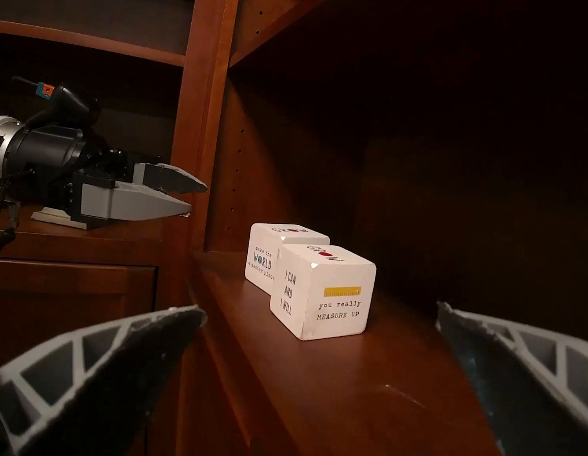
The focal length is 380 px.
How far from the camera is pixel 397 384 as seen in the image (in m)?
0.30

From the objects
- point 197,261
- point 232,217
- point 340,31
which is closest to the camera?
point 340,31

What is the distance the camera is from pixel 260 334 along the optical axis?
358mm

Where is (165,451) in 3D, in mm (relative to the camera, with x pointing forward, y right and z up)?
(649, -229, -392)

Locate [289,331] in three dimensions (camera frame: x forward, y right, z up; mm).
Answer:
(374, -5, -101)

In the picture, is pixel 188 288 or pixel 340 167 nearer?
pixel 188 288

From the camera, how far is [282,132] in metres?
0.63

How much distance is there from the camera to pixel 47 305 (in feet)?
1.88

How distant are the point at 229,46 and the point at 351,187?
1.058 ft

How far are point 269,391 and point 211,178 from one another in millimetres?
406

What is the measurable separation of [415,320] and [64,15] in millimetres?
891

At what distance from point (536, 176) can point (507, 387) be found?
1.275ft

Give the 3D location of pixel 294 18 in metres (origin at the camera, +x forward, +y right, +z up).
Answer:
(0.323, -0.001, 0.186)

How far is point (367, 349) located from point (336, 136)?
422 millimetres

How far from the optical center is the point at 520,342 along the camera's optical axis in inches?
3.13

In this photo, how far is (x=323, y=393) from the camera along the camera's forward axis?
0.28m

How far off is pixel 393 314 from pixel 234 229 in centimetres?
30.4

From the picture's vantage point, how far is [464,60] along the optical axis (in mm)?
340

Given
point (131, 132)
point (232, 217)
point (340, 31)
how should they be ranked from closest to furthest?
point (340, 31) → point (232, 217) → point (131, 132)

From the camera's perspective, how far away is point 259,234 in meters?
0.49

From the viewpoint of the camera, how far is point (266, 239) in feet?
1.56

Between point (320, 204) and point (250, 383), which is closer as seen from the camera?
point (250, 383)

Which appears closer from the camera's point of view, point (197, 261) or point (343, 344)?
point (343, 344)
